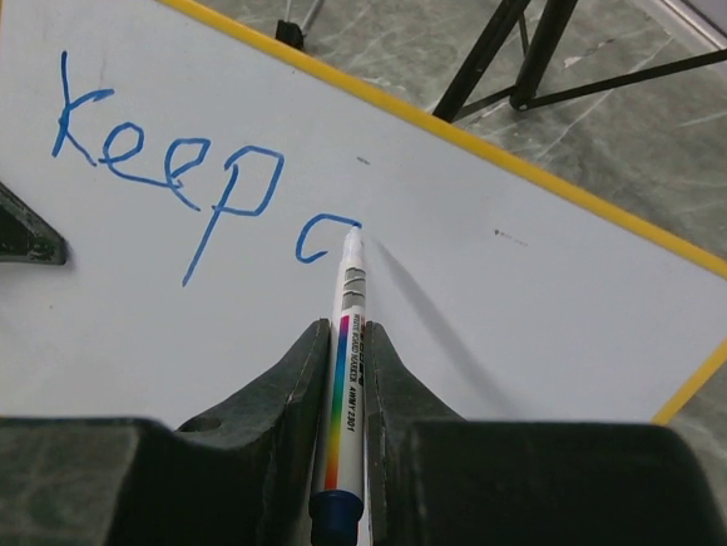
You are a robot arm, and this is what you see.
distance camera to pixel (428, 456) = 1.3 inches.
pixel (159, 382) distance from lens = 10.5 inches.
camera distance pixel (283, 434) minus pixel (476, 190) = -5.1 inches.
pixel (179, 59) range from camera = 8.3 inches.
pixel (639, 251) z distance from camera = 7.9 inches.
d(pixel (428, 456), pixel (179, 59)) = 8.7 inches.
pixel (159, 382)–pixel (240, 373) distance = 1.9 inches.
